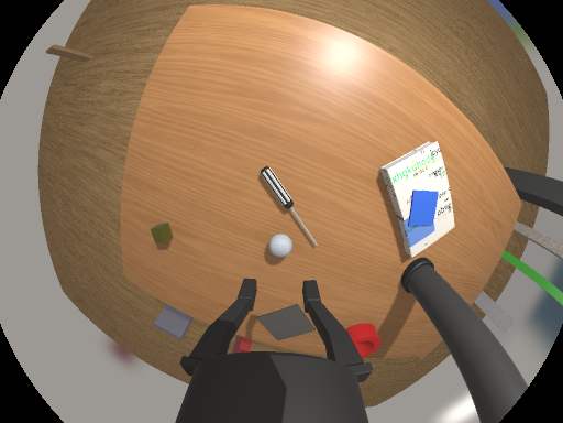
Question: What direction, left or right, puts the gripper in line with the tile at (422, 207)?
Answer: right

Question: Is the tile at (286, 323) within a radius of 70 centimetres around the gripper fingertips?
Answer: yes

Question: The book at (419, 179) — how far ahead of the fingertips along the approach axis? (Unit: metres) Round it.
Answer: 0.15 metres

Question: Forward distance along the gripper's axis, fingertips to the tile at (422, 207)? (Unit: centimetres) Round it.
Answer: 14 centimetres

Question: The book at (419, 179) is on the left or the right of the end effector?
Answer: right

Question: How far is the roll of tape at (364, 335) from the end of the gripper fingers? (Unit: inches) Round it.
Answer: 15 inches

